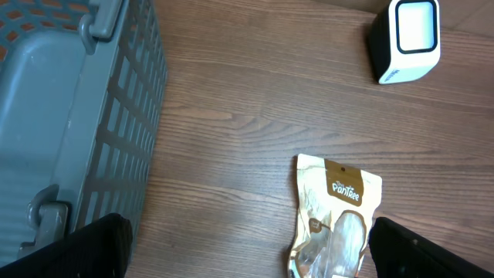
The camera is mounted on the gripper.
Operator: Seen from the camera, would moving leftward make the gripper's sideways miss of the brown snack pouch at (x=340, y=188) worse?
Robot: yes
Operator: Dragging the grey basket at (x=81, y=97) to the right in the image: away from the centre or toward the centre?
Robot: toward the centre
